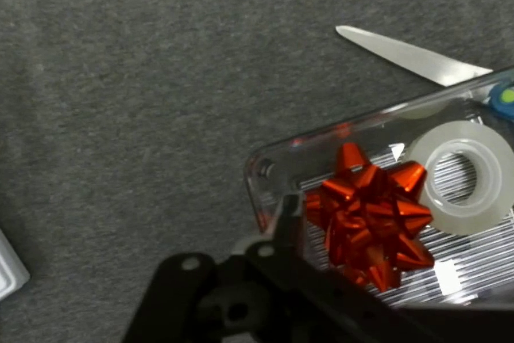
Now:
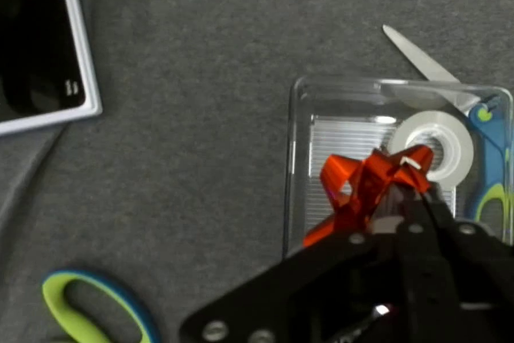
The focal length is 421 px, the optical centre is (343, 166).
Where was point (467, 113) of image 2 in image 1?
[487, 100]
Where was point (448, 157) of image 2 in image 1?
[482, 171]
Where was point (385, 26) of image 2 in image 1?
[339, 27]
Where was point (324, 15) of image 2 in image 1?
[256, 45]
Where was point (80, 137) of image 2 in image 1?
[17, 316]
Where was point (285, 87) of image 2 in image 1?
[241, 157]
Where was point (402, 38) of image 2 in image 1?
[365, 35]
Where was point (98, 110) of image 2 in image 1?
[18, 282]
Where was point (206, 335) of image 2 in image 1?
on the gripper
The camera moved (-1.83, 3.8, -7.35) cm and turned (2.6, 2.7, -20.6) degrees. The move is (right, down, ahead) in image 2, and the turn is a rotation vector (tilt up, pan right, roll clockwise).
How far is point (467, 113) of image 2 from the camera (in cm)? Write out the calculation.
Match in image 1: (487, 100)
Lens distortion: small
Without the rotation = (487, 100) rotated by (-2.6, -2.7, 20.6) degrees = (475, 170)
Disparity in y = 170 − 113 = 57 px
Pixels from centre = 170 − 166 = 4 px
Depth = (focal length × move down − pixels from centre × move ahead) ÷ disparity = (421 × 3.8 − 4 × (-7.35)) ÷ 57 = (1599.8 − (-29.4)) ÷ 57 = 1629.2 ÷ 57 = 28.6 cm
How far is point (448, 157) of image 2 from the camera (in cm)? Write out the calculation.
Match in image 1: (482, 171)
Lens distortion: small
Without the rotation = (482, 171) rotated by (-2.6, -2.7, 20.6) degrees = (447, 234)
Disparity in y = 234 − 157 = 77 px
Pixels from centre = 234 − 166 = 68 px
Depth = (focal length × move down − pixels from centre × move ahead) ÷ disparity = (421 × 3.8 − 68 × (-7.35)) ÷ 77 = (1599.8 − (-499.8)) ÷ 77 = 2099.6 ÷ 77 = 27.3 cm
